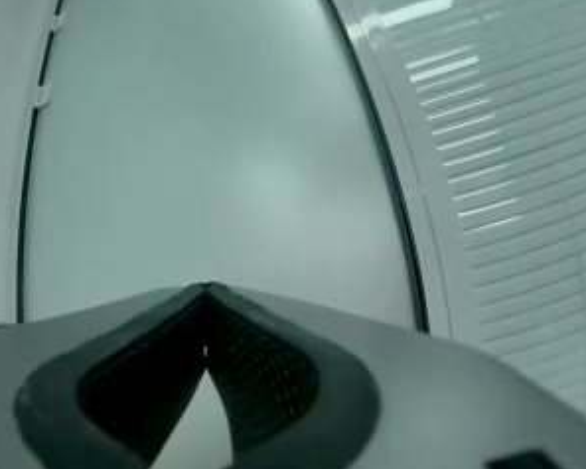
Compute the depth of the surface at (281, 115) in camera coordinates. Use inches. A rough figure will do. Looks like 17 in.
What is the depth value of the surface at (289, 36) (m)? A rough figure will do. Around 0.42 m.
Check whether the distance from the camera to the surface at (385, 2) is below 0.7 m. yes
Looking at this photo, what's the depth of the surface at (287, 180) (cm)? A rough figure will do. Roughly 43 cm from the viewpoint.
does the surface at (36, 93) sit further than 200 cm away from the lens no
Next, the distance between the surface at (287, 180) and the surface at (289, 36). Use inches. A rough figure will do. It's about 10 in.
